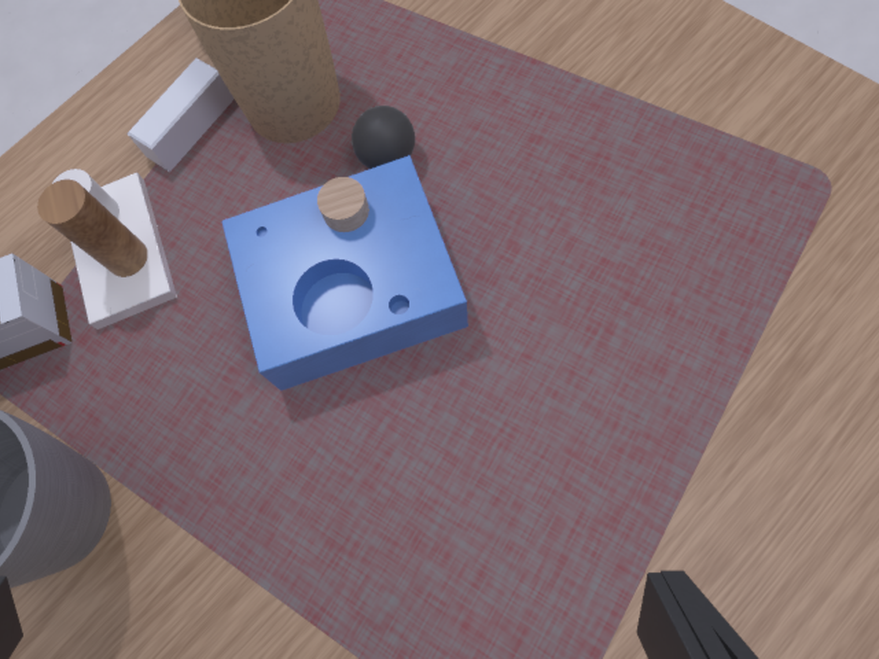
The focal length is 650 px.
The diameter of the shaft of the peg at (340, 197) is 1.0 in.
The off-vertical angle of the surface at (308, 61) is 2 degrees.
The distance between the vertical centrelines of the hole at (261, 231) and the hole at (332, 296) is 2.4 in.
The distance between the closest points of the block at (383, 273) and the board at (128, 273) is 1.9 in.
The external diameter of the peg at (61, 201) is 1.1 in.
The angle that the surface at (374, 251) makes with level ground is 0 degrees.
